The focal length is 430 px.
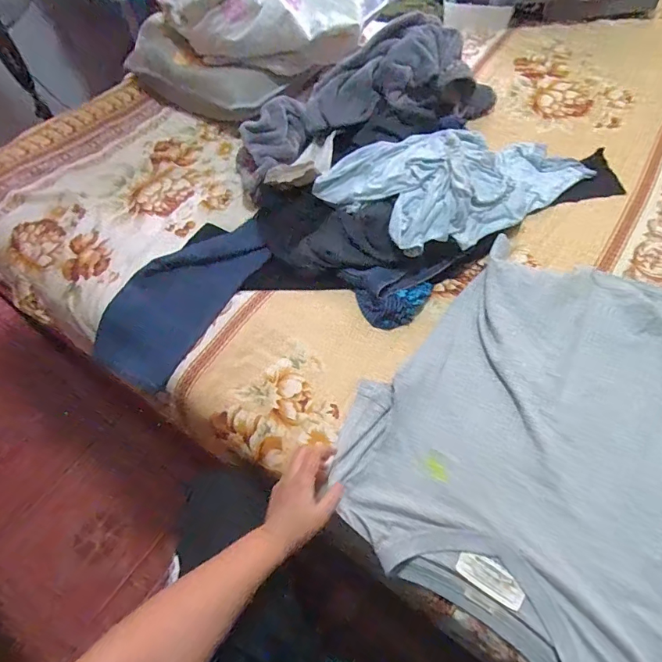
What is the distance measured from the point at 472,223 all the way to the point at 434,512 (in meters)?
0.50

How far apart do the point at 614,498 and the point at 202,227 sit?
81.5cm

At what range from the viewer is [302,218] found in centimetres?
83.4

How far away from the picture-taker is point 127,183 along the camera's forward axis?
953 millimetres

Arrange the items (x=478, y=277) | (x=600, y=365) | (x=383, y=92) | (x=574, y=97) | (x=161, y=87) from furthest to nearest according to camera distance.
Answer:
(x=161, y=87), (x=574, y=97), (x=383, y=92), (x=478, y=277), (x=600, y=365)

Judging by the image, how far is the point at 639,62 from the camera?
1097 millimetres

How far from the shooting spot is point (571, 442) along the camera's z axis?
0.59 m

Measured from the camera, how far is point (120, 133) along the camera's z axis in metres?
1.07

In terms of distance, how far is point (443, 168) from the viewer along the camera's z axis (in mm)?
783

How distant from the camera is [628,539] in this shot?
0.53 m

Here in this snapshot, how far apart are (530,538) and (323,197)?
657 millimetres

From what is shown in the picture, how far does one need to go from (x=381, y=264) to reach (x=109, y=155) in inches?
29.02

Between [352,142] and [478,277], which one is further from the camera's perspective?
[352,142]

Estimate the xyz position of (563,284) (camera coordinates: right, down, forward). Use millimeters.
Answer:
(391, -79, 729)

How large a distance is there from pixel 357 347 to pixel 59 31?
168.6cm

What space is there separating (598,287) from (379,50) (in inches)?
26.81

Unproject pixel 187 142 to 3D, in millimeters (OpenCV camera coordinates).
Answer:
(-342, -448, 1029)

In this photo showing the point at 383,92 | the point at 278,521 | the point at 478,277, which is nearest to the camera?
the point at 278,521

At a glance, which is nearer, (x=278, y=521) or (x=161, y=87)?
(x=278, y=521)

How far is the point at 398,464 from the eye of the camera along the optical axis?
0.60m

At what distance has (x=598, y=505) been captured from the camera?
0.55 meters

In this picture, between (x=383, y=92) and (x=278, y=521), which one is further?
(x=383, y=92)

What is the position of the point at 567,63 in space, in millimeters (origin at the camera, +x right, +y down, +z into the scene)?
(614, -696, 1120)
